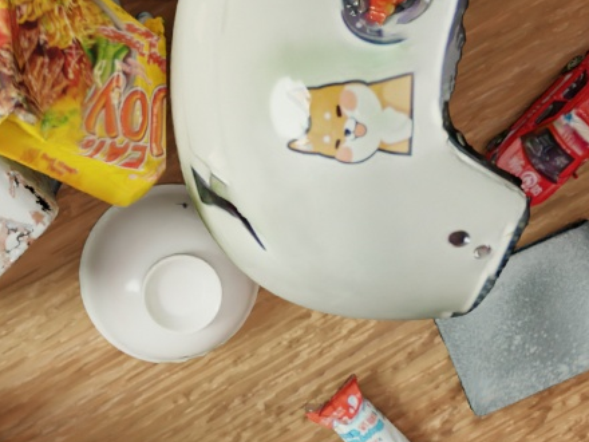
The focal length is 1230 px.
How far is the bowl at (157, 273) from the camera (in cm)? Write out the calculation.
Edges: (108, 210), (213, 350)
Actual span across the view ≈ 10.9 cm
Span in pixels = √((213 − 108)² + (350 − 210)²) = 175 px
Depth = focal length × actual span / span in pixels = 1230 × 10.9 / 175 = 76.6 cm
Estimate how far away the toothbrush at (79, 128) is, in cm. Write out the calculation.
Edges: (157, 16), (77, 190)
Actual span across the view ≈ 11.9 cm
Span in pixels = √((157 − 77)² + (190 − 16)²) = 192 px
Depth = focal length × actual span / span in pixels = 1230 × 11.9 / 192 = 76.2 cm
